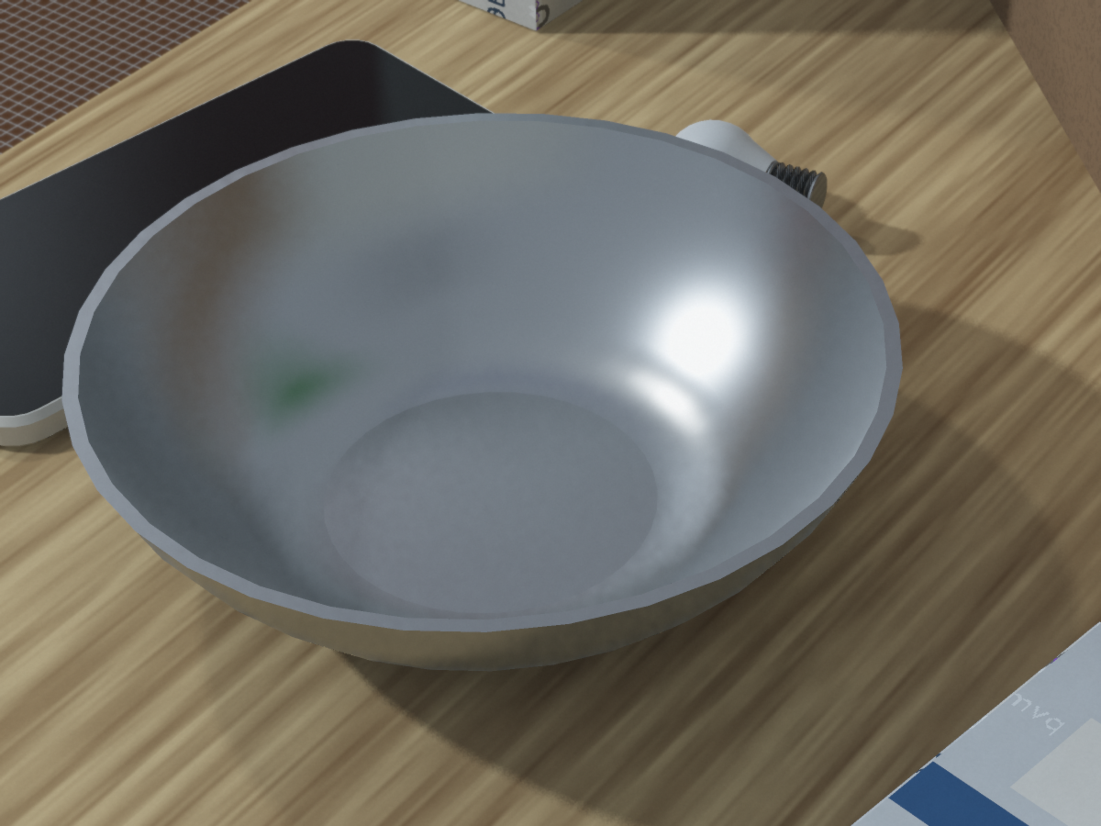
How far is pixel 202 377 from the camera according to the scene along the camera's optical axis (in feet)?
1.66

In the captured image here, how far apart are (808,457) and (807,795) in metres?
0.07

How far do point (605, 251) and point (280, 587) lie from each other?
0.11 m

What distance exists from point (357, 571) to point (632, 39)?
0.21 meters

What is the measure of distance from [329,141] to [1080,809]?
0.22 m

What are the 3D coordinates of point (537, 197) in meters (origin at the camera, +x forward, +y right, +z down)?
(0.538, -0.003, -0.046)

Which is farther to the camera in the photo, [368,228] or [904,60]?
[904,60]

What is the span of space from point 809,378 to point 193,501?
124 millimetres

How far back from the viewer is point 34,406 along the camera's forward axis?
0.52 metres

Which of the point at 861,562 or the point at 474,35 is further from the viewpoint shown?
the point at 474,35

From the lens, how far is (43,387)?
0.53 meters

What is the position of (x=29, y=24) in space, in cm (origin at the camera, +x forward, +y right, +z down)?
(208.6, -43.6, -32.6)

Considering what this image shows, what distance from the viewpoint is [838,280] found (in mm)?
496

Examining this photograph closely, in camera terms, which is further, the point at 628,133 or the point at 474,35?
the point at 474,35

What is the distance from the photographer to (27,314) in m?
0.55

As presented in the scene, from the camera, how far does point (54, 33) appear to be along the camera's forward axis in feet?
6.80

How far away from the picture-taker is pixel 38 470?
51.7 centimetres

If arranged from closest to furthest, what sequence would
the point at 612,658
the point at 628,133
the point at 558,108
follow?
1. the point at 612,658
2. the point at 628,133
3. the point at 558,108

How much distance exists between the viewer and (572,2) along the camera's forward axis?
0.66m

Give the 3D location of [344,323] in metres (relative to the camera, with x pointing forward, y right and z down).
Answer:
(0.530, -0.044, -0.019)

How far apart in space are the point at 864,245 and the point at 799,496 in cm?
11.8

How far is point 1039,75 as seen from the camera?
62.1cm

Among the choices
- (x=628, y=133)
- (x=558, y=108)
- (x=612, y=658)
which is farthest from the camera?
(x=558, y=108)
